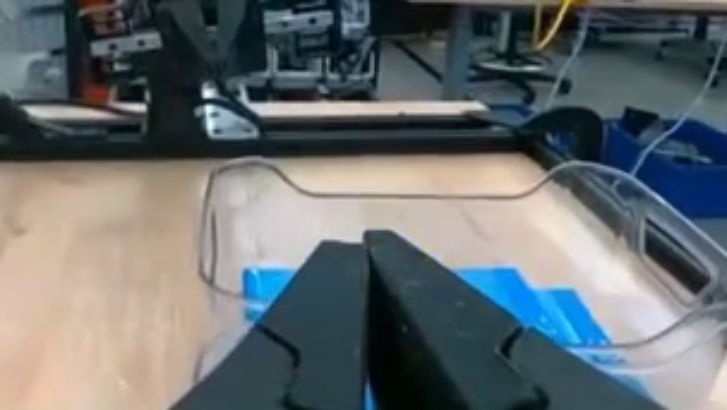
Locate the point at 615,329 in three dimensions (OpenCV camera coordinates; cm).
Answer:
(16.3, 8.0, 53.8)

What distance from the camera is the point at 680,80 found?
406.6cm

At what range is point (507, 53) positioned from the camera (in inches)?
147.77

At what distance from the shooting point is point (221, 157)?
2.530ft

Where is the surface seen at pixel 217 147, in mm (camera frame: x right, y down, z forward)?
(-148, -58, 769)

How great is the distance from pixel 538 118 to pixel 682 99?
3189 millimetres

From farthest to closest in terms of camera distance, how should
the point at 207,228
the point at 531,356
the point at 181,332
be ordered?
the point at 207,228 > the point at 181,332 > the point at 531,356

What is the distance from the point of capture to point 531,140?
0.834 metres

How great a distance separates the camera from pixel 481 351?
0.239 ft

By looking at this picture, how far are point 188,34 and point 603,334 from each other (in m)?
0.319

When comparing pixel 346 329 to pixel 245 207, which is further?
pixel 245 207

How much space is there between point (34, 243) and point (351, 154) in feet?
1.102

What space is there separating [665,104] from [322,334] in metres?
3.876

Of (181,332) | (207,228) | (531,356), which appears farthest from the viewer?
(207,228)

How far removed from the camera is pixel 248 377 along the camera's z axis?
0.066m

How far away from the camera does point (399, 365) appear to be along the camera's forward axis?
0.086 metres

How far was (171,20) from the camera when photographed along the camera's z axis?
51.3cm

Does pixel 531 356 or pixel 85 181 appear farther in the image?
pixel 85 181

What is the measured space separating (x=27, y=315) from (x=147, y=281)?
0.280 ft

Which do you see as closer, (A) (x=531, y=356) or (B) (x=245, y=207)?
(A) (x=531, y=356)

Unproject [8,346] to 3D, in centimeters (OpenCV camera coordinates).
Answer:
(-21.4, 8.5, 46.0)

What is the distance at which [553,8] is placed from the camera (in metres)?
2.528

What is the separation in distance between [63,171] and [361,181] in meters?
0.280
